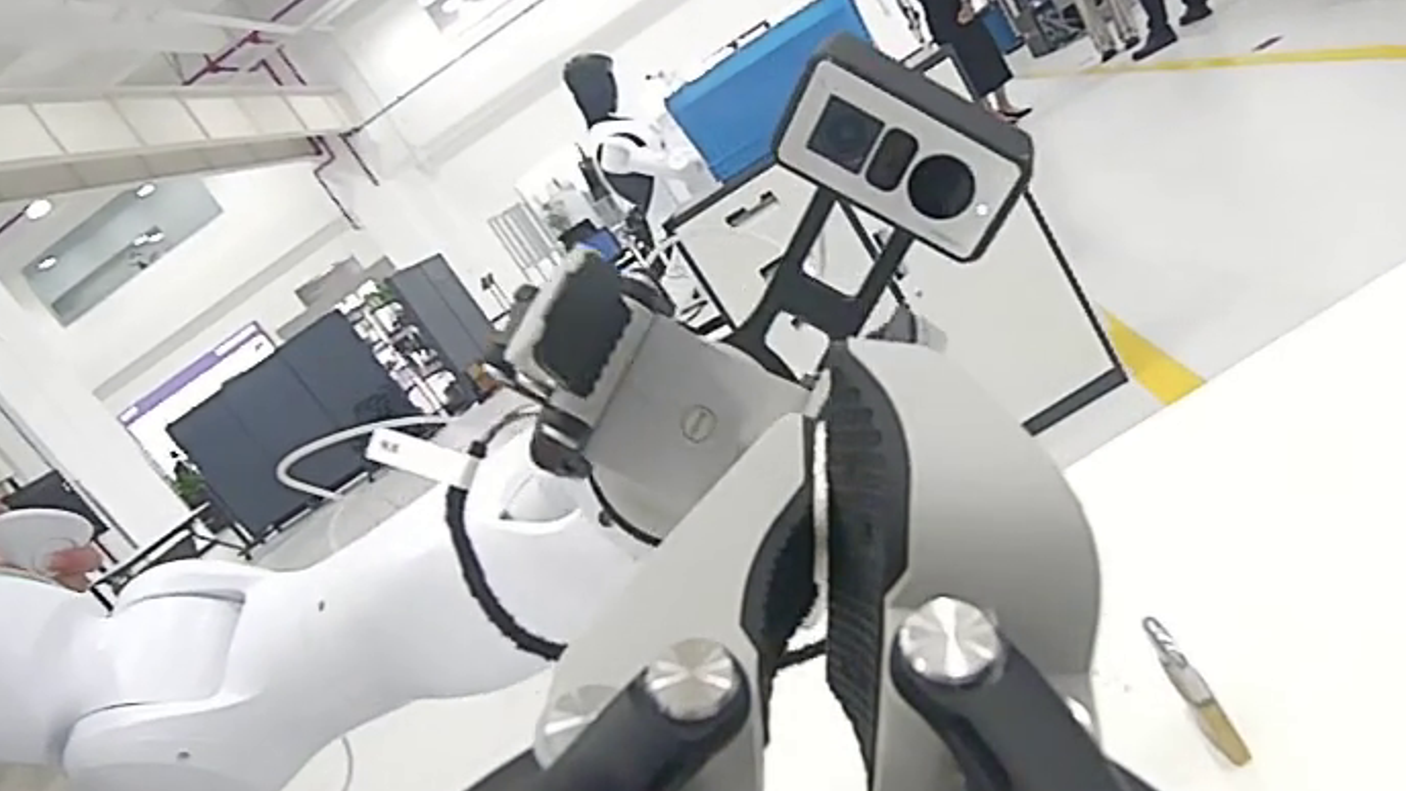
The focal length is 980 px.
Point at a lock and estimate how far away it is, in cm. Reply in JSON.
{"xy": [1200, 691], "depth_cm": 40.1}
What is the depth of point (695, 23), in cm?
641.4
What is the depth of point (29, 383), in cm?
499.8
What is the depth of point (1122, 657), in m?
0.48
